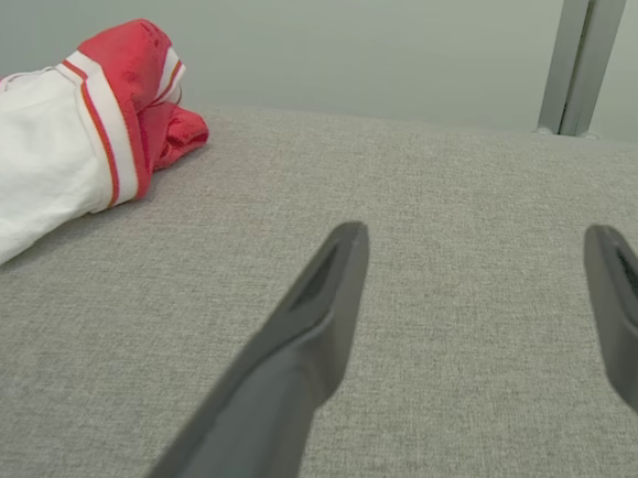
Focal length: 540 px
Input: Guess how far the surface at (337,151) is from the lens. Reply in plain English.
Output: Close to 371mm.
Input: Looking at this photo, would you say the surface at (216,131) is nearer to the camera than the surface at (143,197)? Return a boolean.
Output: False
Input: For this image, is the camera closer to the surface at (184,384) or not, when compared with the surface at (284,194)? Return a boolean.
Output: True
